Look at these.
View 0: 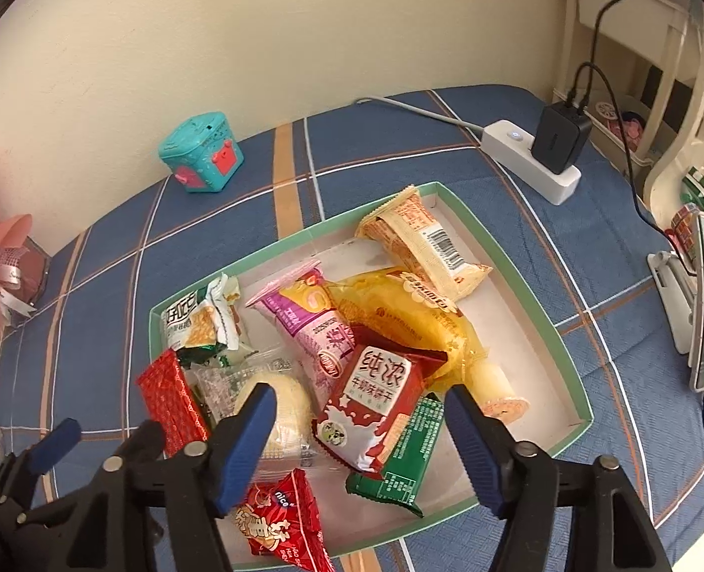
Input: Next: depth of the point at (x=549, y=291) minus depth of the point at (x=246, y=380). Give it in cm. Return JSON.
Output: {"result_cm": 3.6}
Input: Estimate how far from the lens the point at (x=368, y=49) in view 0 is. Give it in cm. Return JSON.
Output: {"result_cm": 34.2}
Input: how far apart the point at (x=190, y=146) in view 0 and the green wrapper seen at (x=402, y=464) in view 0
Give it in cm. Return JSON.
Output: {"result_cm": 37.0}
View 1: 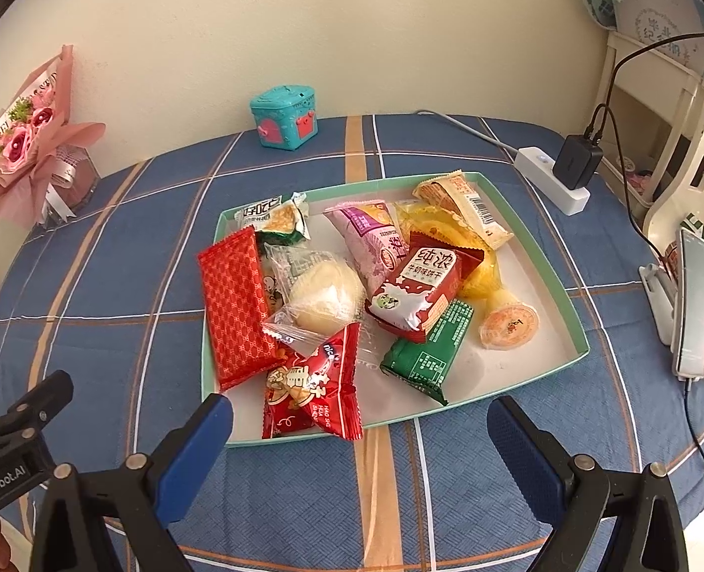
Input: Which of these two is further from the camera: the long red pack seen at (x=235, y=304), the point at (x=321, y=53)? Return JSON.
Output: {"result": "point at (x=321, y=53)"}
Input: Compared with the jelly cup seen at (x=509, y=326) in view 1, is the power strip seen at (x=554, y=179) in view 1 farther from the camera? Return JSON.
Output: {"result": true}
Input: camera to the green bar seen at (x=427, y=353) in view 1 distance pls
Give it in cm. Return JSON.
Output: {"result_cm": 20.0}
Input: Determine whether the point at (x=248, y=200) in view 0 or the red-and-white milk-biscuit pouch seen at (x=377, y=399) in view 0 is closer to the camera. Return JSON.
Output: {"result": "red-and-white milk-biscuit pouch seen at (x=377, y=399) in view 0"}
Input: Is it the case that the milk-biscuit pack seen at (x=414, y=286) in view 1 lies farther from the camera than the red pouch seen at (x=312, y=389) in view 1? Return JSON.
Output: {"result": true}
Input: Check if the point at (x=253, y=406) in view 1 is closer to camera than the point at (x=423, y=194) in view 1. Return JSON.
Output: {"result": true}
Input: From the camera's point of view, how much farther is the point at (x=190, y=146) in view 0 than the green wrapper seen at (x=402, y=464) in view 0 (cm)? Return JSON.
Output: {"result_cm": 13.7}
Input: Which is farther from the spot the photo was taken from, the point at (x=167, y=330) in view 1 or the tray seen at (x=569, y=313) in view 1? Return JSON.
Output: {"result": "point at (x=167, y=330) in view 1"}
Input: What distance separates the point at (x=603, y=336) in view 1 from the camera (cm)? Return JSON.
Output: {"result_cm": 22.1}
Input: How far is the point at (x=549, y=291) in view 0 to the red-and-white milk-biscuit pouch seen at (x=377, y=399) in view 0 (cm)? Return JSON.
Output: {"result_cm": 17.7}
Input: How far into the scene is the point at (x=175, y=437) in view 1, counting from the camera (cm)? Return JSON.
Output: {"result_cm": 7.1}
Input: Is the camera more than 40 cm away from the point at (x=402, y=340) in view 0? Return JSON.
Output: {"result": false}
